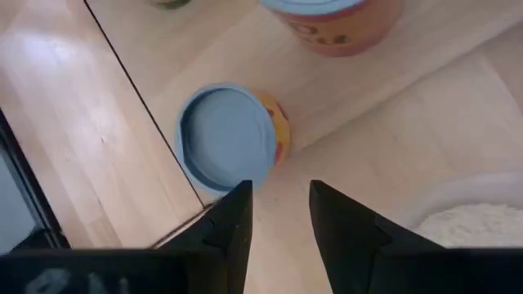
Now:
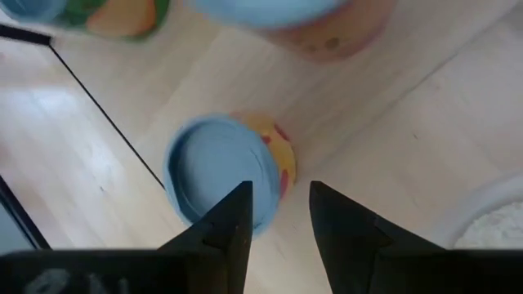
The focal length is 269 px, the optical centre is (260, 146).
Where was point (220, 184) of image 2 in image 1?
[223, 144]
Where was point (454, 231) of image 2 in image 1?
[412, 221]
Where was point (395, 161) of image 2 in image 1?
[374, 156]
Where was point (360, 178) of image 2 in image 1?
[342, 166]
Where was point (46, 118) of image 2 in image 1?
[59, 65]
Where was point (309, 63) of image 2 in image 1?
[317, 55]
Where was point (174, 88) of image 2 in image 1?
[194, 57]
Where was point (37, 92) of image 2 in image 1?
[55, 39]
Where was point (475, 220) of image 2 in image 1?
[429, 215]
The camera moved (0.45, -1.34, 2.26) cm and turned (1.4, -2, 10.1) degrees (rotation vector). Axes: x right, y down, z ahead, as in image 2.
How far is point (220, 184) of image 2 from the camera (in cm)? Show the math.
Match in image 1: (223, 144)
Lens distortion: small
Corrected for the turn = (223, 144) rotated by (-1.4, 2, -10.1) degrees = (233, 156)
Parallax in y = 156 - 184 = -28 px
Pixels from centre = 156 - 146 = 10 px
Depth = (focal length * move down - pixels from centre * move ahead) / parallax = (269 * (-1.34) - 10 * 2.26) / (-28) = (-360.46 - 22.6) / (-28) = -383.06 / (-28) = 13.7 cm
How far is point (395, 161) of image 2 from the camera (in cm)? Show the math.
Match in image 1: (374, 156)
Lens distortion: small
Corrected for the turn = (374, 156) rotated by (-1.4, 2, -10.1) degrees = (386, 141)
Parallax in y = 141 - 161 = -20 px
Pixels from centre = 141 - 146 = -5 px
Depth = (focal length * move down - pixels from centre * move ahead) / parallax = (269 * (-1.34) - (-5) * 2.26) / (-20) = (-360.46 - (-11.3)) / (-20) = -349.16 / (-20) = 17.5 cm
